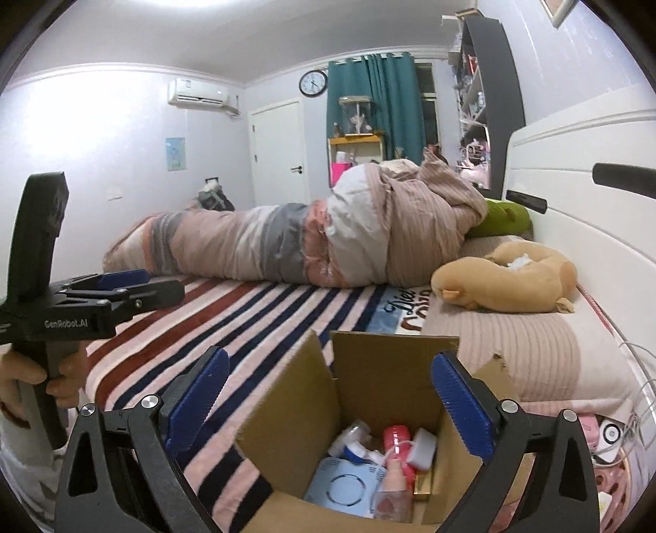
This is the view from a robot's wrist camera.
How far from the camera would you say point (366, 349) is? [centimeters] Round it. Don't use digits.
Twenty-four centimetres.

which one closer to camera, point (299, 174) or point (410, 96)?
Point (410, 96).

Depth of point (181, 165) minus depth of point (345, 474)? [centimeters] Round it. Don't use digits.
Two hundred twelve centimetres.

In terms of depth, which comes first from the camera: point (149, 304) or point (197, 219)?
Point (149, 304).

